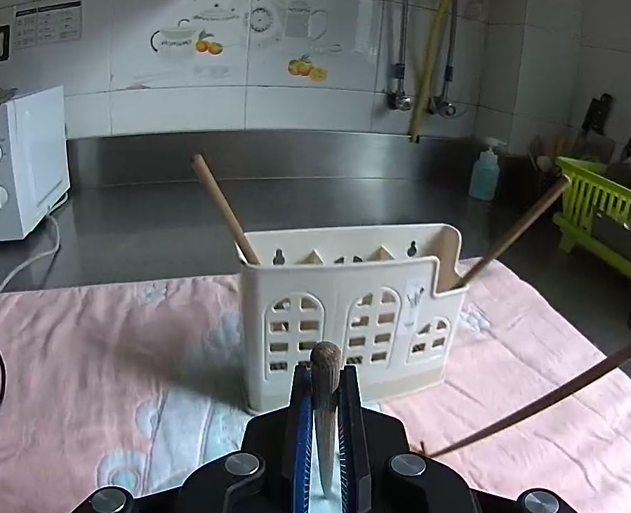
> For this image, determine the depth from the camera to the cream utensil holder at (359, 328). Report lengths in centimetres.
The depth is 33.3 centimetres.
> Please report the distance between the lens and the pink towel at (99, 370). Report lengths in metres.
0.377 metres or so.
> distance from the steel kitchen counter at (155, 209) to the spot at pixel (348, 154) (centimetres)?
I'd say 52.2 centimetres.
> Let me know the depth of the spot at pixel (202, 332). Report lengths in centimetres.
The depth is 45.3 centimetres.
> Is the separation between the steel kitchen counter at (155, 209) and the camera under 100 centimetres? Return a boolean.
true
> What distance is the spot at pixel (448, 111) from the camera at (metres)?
Roughly 1.069 metres from the viewpoint.
